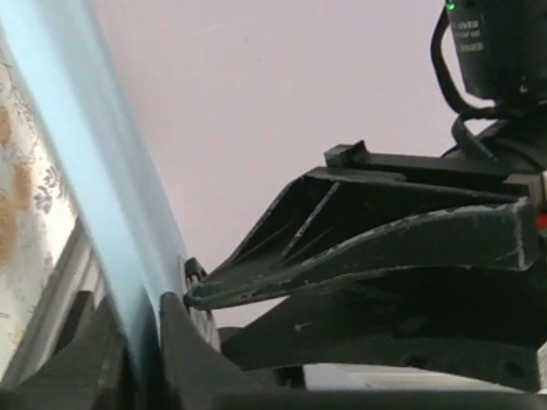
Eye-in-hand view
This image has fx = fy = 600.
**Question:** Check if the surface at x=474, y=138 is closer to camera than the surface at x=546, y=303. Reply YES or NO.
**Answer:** NO

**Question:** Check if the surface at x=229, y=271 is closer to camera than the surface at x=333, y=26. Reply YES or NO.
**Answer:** YES

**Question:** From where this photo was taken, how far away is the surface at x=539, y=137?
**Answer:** 27.2 centimeters

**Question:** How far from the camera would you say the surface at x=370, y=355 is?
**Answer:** 23.9 centimeters

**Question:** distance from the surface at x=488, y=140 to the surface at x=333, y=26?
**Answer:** 33.3 centimeters

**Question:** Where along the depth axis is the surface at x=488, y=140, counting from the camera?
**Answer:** 27.0 centimeters

